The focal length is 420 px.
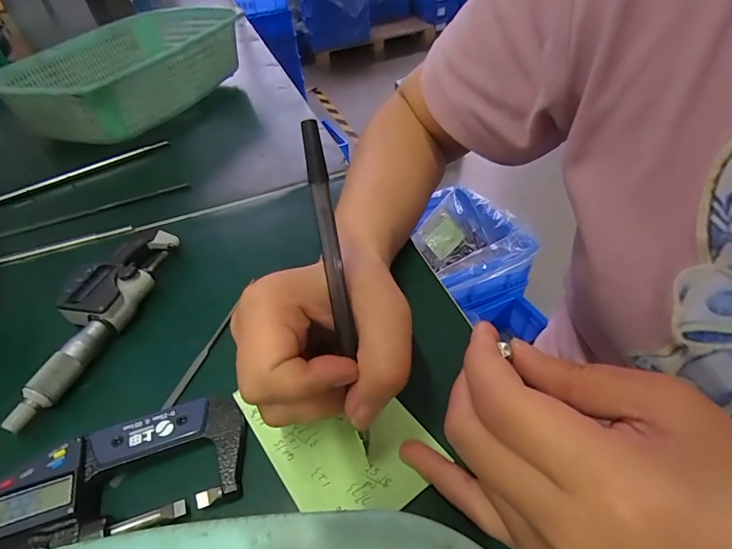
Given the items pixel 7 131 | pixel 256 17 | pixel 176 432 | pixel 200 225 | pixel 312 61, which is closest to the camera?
pixel 176 432

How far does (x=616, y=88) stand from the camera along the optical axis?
19.3cm

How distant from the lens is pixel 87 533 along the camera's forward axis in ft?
0.544

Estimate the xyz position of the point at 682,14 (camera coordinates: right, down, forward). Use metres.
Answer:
(0.120, -0.099, 0.170)

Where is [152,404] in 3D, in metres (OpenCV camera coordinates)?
(-0.128, 0.078, 0.243)

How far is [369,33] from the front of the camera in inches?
101.04

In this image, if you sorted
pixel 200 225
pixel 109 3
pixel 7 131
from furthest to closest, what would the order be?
pixel 109 3 → pixel 7 131 → pixel 200 225

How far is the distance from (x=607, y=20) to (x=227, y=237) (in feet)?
0.884

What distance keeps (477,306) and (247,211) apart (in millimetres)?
687

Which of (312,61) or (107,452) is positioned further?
(312,61)

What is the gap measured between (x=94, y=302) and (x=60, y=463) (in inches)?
3.86

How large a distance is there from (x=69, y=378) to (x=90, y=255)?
131mm

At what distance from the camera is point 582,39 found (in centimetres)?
19.3

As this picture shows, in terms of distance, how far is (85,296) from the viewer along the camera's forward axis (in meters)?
0.252

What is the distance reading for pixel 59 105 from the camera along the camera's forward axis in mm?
386

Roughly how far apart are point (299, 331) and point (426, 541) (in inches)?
3.48

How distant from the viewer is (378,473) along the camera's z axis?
191mm

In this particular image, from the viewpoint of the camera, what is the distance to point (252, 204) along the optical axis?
356mm

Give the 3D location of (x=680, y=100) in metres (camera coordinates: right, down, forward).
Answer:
(0.125, -0.070, 0.179)

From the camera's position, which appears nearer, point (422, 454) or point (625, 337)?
point (422, 454)

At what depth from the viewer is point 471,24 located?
0.247 meters

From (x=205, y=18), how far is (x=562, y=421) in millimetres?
647

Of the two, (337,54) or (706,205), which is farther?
(337,54)
